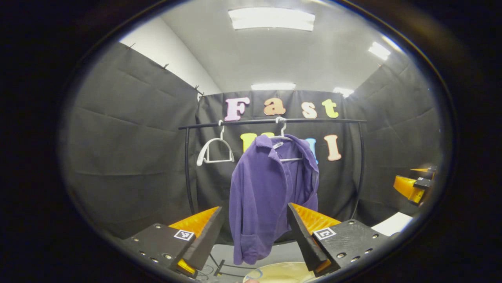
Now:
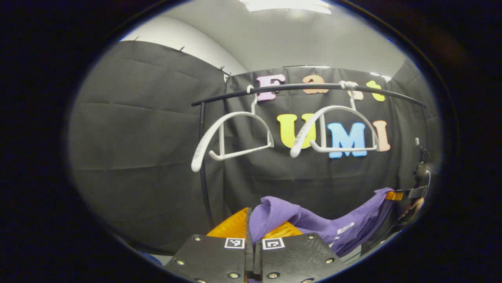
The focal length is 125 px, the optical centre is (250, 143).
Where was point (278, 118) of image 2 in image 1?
[241, 136]
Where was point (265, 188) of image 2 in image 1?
hidden
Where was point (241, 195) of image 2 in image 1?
[213, 201]
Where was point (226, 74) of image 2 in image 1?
[199, 94]
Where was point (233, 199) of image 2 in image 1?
[206, 204]
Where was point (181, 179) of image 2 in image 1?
[162, 187]
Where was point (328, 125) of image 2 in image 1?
hidden
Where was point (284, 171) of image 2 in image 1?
hidden
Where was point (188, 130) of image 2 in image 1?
[167, 145]
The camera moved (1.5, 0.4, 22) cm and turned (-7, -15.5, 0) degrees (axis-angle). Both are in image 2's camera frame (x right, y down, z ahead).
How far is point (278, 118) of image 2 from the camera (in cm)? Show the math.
Same point in image 1: (241, 136)
Lens distortion: small
Corrected for the turn = (241, 136) rotated by (7, 15.5, 0) degrees = (275, 120)
Parallax in x = 275 - 278 = -3 px, too small to triangulate
Depth: about 97.9 cm
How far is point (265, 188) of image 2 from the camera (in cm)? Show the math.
Same point in image 1: hidden, so can't triangulate
Depth: about 88.7 cm
